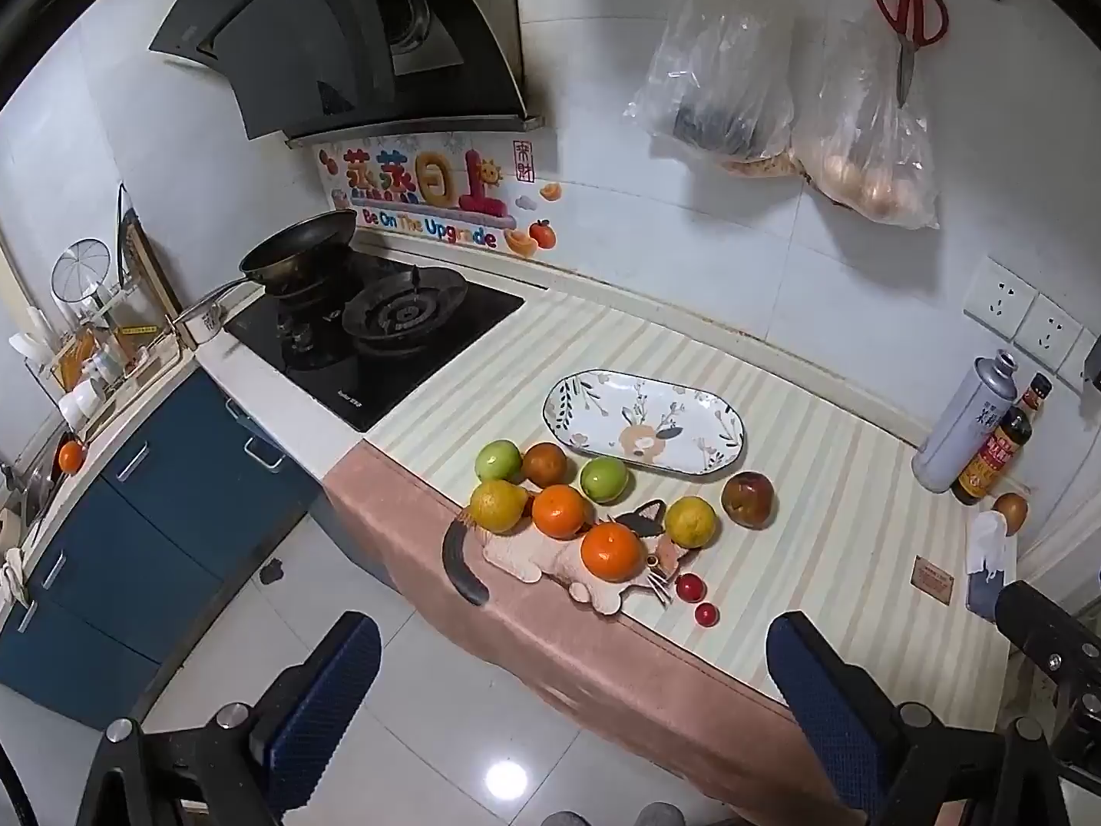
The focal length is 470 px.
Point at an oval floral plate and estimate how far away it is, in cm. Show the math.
Position in the image: (638, 421)
Opposite edges: (545, 400), (743, 442)
Apparent span = √((743 - 545)² + (442 - 400)²) = 202 px
True span ≈ 28.3 cm
Distance = focal length · true span / apparent span = 470 · 28.3 / 202 = 65.8 cm
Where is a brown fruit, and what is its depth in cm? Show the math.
Position in the image: (544, 462)
Opposite edges: (523, 473), (566, 456)
Apparent span = √((566 - 523)² + (473 - 456)²) = 46 px
True span ≈ 5.7 cm
Distance = focal length · true span / apparent span = 470 · 5.7 / 46 = 58.2 cm
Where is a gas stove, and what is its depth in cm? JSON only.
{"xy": [297, 334], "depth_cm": 79.4}
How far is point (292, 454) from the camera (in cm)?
66.7
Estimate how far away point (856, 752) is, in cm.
6.8
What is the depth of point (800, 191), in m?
0.492
